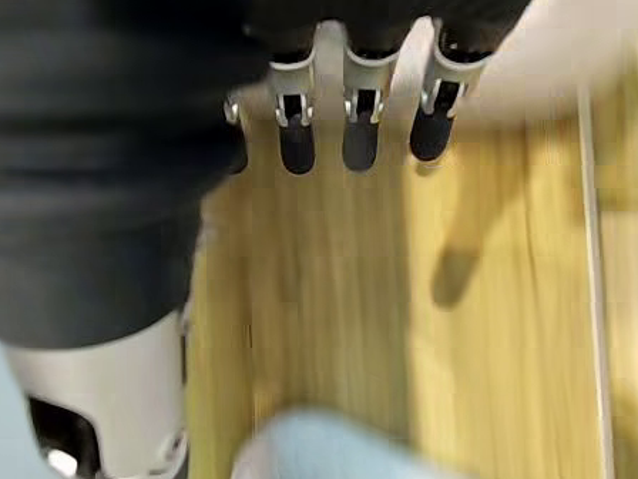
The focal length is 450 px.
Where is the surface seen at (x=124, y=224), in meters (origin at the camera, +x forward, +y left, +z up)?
(0.051, 0.023, 0.002)

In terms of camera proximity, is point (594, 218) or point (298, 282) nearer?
point (594, 218)

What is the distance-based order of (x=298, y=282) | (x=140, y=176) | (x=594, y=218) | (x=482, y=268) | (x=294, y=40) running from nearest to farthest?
(x=140, y=176) → (x=294, y=40) → (x=594, y=218) → (x=482, y=268) → (x=298, y=282)

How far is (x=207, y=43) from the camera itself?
5.0 cm

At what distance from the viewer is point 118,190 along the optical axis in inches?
1.90

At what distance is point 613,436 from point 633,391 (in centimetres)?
2.4

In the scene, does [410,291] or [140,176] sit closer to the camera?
[140,176]

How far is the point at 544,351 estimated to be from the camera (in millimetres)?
236

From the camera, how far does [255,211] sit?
32.5 centimetres

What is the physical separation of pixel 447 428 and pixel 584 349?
0.085 meters

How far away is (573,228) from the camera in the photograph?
0.747 feet

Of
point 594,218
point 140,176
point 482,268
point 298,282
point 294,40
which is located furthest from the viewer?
point 298,282

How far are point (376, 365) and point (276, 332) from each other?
7.5 centimetres

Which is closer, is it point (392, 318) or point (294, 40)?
point (294, 40)

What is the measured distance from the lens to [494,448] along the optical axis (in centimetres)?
24.9

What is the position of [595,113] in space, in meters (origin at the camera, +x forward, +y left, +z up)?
(0.215, -0.124, 0.056)

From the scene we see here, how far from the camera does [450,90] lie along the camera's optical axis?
15.3 cm

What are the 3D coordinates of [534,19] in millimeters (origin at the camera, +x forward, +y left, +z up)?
(215, -96, 99)

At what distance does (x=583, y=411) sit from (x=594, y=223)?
90 millimetres

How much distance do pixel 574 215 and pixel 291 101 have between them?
0.502 ft

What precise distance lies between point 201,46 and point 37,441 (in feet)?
0.212

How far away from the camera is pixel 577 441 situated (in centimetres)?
22.5

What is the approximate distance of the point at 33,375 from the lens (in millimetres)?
59
